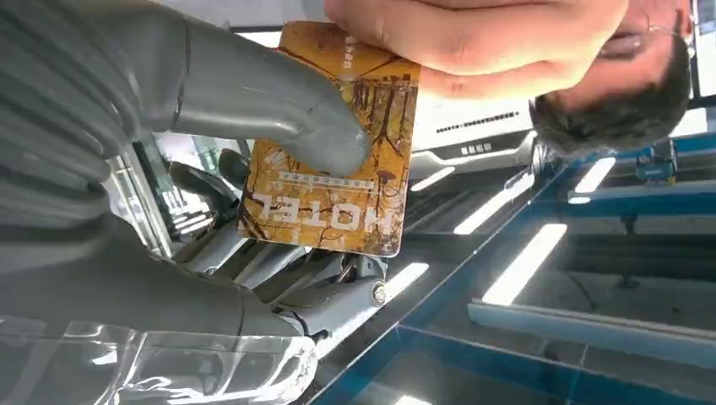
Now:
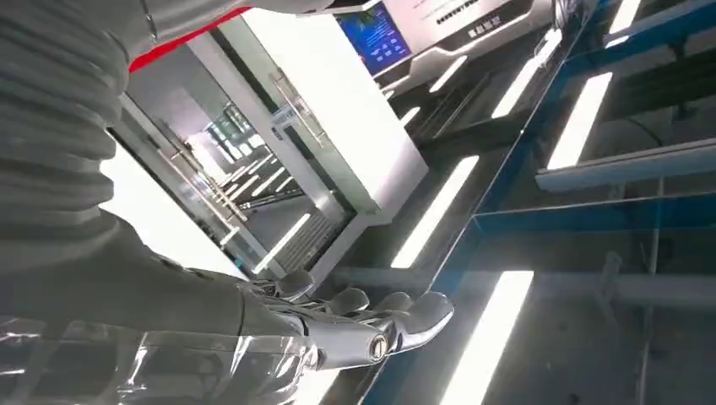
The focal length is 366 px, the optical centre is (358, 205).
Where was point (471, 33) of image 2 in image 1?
[463, 150]
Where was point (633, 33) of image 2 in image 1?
[594, 198]
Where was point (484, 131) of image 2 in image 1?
[441, 242]
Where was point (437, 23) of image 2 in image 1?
[436, 131]
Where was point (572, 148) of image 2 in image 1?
[511, 287]
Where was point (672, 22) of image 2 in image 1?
[626, 199]
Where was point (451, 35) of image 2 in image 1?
[445, 146]
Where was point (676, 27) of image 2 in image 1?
[629, 205]
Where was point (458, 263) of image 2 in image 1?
[363, 372]
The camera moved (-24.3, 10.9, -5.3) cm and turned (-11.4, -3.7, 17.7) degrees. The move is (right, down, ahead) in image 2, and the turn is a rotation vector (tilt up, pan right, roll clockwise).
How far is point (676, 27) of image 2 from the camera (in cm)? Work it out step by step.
In image 1: (629, 205)
Lens distortion: small
With the camera's turn undone = (629, 205) rotated by (11.4, 3.7, -17.7) degrees = (655, 35)
Parallax in x = 655 − 676 = -21 px
Pixels from centre = 655 − 358 = 297 px
Depth = (focal length × move right − pixels from centre × move ahead) ÷ parallax = (366 × (-24.3) − 297 × (-5.3)) ÷ (-21) = (-8893.8 − (-1574.1)) ÷ (-21) = -7319.7 ÷ (-21) = 348.6 cm
